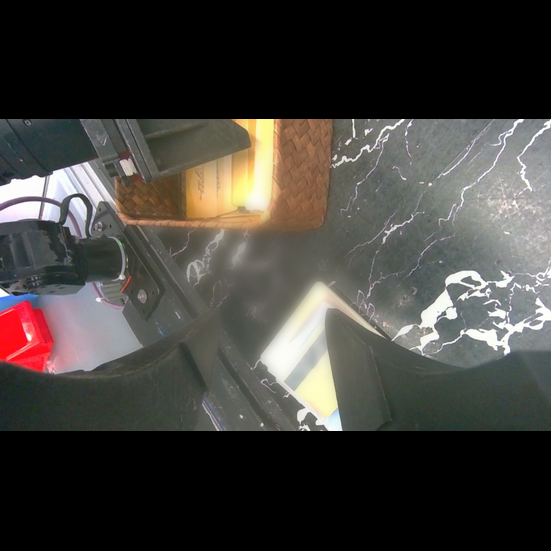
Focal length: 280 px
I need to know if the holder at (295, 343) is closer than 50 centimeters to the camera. yes
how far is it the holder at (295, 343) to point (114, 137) 20.0 centimeters
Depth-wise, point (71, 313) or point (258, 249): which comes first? point (258, 249)
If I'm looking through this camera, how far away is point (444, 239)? 18.8 centimeters
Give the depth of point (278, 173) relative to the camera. 16.8 centimeters
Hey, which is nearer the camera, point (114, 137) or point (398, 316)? point (114, 137)
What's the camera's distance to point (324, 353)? 23.5 centimeters
